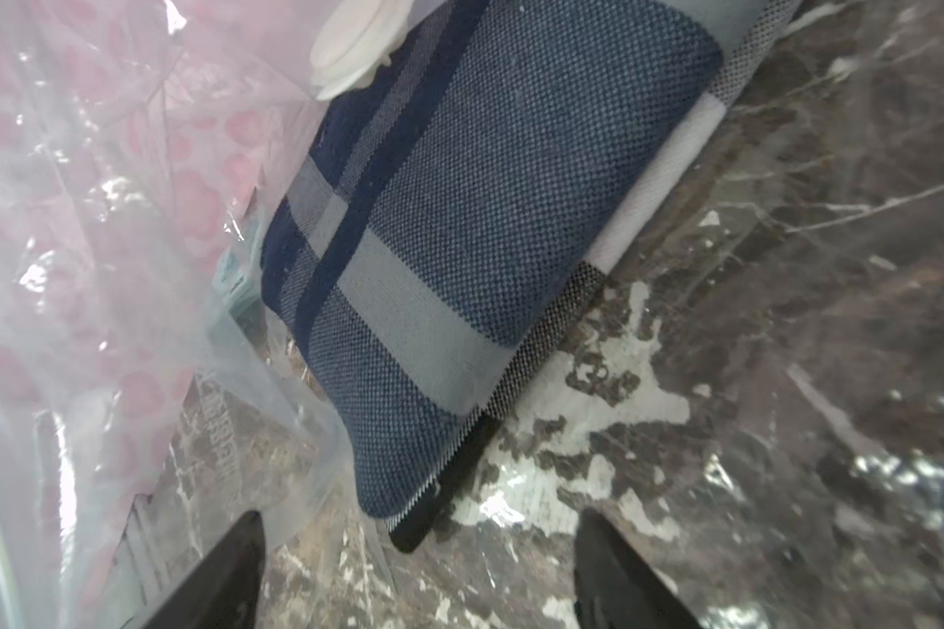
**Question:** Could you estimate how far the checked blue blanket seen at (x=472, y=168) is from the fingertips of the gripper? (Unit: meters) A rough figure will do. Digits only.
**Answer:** 0.12

